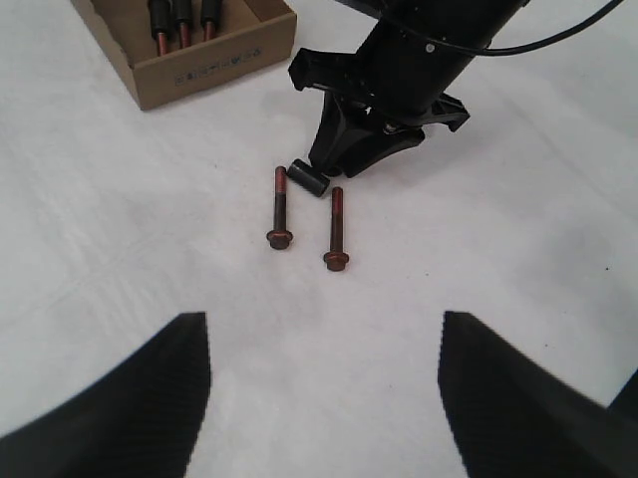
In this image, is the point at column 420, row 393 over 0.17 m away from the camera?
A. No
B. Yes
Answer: B. Yes
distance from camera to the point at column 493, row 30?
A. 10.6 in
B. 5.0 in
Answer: A. 10.6 in
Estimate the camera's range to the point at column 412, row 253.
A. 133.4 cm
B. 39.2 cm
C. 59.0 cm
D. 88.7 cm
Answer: B. 39.2 cm
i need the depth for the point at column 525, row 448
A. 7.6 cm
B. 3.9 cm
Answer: A. 7.6 cm
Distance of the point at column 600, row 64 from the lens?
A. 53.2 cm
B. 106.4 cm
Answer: A. 53.2 cm
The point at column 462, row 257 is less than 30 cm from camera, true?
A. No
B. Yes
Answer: A. No
